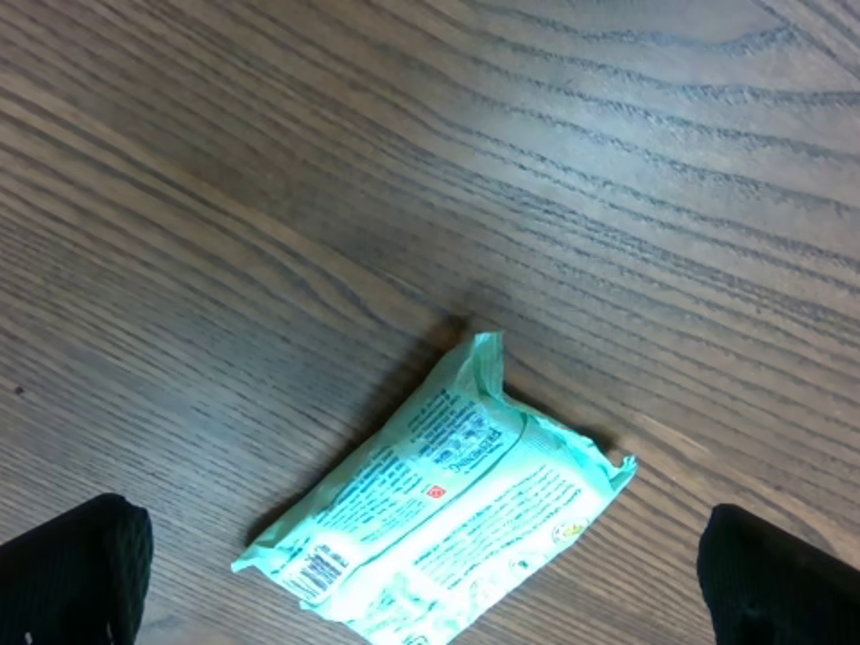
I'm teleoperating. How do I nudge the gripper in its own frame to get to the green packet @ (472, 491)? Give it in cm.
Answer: 1.7 cm to the right / 5.4 cm down / 6.8 cm forward
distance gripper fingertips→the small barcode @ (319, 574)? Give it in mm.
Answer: Roughly 122 mm
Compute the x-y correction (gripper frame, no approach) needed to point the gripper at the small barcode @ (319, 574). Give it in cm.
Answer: 3.4 cm to the left / 9.3 cm down
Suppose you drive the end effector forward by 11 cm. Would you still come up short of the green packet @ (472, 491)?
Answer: No
